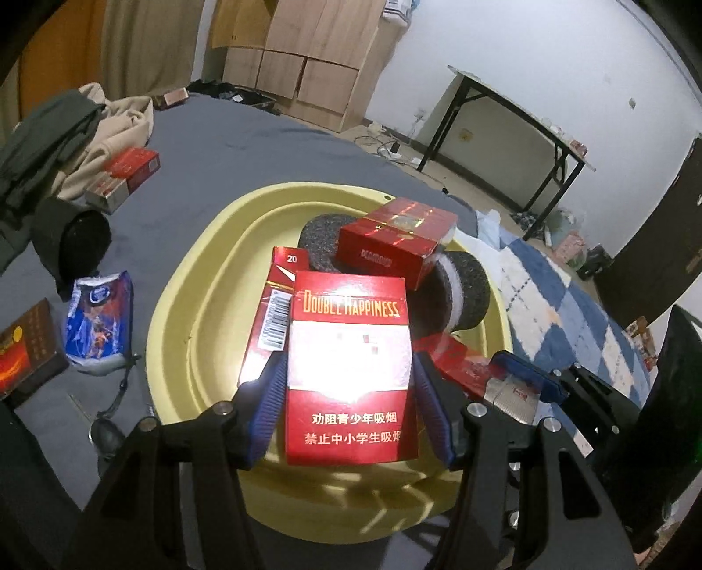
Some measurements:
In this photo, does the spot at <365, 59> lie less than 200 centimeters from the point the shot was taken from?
Yes.
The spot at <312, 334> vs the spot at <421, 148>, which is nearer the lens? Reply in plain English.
Pretty sure it's the spot at <312, 334>.
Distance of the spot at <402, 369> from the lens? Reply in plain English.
Close to 11.2 centimeters.
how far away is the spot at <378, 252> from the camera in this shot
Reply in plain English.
15.2 centimeters or so.
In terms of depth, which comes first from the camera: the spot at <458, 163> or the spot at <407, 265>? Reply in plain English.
It looks like the spot at <407, 265> is nearer.
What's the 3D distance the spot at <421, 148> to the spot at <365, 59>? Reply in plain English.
Approximately 80.6 centimeters.
